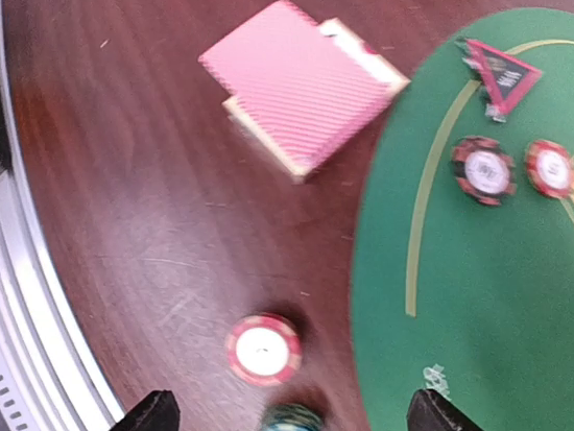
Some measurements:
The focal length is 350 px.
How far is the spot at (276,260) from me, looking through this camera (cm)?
The camera is 20.8 centimeters from the spot at (276,260).
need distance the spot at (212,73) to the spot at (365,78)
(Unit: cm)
Roughly 10.6 centimeters in a straight line.
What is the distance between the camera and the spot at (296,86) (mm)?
Depth: 183 millimeters.
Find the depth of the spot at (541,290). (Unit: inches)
7.7 inches or so.
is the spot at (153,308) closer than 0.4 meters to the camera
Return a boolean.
True
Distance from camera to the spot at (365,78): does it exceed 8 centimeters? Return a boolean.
True
